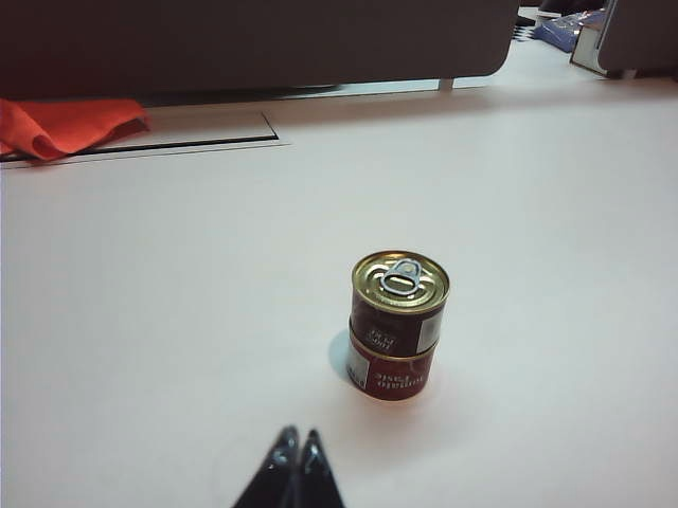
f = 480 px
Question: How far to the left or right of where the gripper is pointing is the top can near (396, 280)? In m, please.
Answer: 0.035 meters right

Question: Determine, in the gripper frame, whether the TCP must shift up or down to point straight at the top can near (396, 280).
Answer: down

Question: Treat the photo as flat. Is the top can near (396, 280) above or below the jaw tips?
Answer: above

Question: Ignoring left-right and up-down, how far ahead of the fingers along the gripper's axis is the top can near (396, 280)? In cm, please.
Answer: 16.1 centimeters

